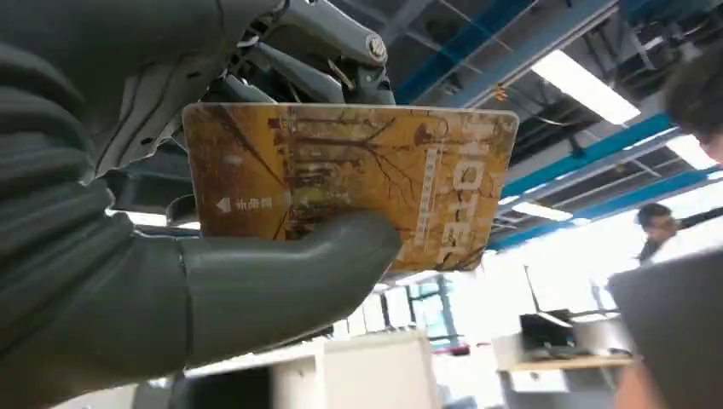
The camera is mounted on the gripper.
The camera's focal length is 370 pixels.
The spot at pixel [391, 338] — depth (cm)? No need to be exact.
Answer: 50 cm
